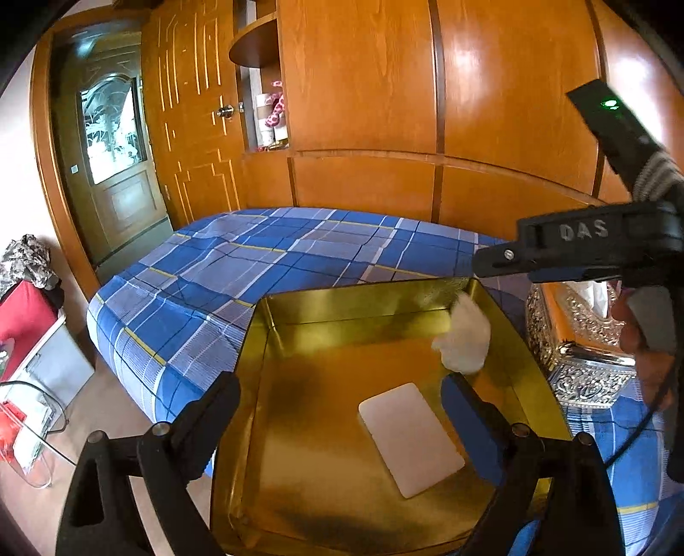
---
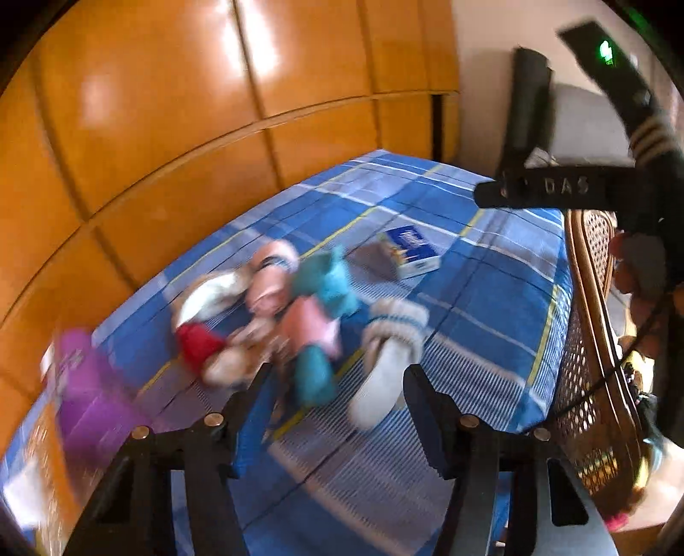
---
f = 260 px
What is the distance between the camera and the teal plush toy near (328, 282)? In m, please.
Roughly 0.234 m.
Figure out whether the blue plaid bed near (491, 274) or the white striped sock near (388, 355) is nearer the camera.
The white striped sock.
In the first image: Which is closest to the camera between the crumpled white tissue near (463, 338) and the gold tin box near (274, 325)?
The crumpled white tissue.
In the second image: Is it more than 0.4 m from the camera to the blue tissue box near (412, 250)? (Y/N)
N.
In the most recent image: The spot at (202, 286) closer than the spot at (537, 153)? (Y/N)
Y.
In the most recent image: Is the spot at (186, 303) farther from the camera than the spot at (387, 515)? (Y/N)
Y.
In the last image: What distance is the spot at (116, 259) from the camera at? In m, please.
Roughly 0.334 m.
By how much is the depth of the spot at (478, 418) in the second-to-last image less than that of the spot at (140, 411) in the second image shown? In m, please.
0.140 m.
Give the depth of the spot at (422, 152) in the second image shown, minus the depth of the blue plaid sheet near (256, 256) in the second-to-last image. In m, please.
0.388 m.
